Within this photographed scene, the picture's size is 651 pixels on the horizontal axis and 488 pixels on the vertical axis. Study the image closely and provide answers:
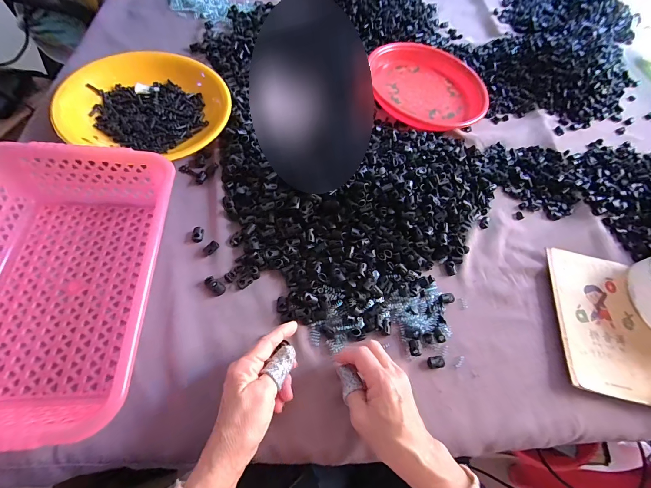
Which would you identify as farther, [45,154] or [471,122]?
[471,122]

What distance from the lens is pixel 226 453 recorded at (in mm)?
245

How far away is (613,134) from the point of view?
655 millimetres

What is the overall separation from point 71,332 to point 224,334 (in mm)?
165

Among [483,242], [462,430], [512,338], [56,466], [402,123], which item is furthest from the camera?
[402,123]

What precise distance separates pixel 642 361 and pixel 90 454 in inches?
26.86

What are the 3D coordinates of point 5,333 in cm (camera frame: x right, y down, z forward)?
(-34.6, 9.7, 32.7)

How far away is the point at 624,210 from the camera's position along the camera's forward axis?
1.737 ft

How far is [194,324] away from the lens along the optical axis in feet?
1.184

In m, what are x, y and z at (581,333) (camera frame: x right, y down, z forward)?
(0.367, 0.128, 0.432)

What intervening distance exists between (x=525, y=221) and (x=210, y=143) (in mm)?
542

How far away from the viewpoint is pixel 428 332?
1.295 ft

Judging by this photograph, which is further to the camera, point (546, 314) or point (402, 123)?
point (402, 123)

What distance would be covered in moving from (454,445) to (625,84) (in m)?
0.927

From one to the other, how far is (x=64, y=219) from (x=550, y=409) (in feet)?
2.201

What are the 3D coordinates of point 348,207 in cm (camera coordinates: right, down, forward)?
(3.1, -5.0, 41.4)

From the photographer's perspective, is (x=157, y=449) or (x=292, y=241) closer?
(x=157, y=449)

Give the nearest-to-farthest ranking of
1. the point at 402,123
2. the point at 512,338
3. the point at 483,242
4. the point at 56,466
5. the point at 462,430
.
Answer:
the point at 56,466 < the point at 462,430 < the point at 512,338 < the point at 483,242 < the point at 402,123

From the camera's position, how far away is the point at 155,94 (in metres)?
0.495

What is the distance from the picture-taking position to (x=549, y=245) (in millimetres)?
502

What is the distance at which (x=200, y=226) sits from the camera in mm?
421

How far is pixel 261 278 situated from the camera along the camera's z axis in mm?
402

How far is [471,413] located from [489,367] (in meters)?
0.064
